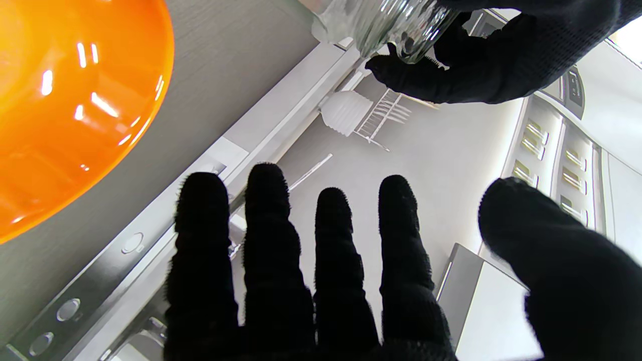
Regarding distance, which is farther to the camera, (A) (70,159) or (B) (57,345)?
(B) (57,345)

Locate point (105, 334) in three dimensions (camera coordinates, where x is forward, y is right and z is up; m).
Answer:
(0.340, -0.280, -0.196)

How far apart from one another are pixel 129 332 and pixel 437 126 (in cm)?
60.5

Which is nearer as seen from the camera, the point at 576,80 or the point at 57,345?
the point at 57,345

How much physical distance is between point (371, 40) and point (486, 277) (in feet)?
1.370

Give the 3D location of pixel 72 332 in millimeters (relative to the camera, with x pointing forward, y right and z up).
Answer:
(336, -318, -192)

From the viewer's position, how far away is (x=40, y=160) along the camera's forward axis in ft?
0.499

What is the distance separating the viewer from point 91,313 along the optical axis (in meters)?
0.347

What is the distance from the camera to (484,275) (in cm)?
43.4

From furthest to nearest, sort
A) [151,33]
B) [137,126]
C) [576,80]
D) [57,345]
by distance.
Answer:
[576,80] > [57,345] > [137,126] > [151,33]

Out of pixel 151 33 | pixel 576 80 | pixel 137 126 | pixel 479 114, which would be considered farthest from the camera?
pixel 576 80

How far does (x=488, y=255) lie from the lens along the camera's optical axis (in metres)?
0.452

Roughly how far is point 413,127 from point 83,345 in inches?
23.79

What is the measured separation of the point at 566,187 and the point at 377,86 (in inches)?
17.44

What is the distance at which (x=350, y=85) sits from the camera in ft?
1.859

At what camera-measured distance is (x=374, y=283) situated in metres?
0.412

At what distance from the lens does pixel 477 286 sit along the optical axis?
42.4cm

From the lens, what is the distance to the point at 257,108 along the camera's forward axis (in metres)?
0.513

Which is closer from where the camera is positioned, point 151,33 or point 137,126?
point 151,33

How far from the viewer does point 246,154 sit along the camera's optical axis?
1.542ft

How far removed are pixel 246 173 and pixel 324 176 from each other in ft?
0.430

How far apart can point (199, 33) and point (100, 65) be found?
0.121 m

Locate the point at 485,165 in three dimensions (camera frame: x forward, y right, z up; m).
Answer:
(0.541, 0.311, 0.026)
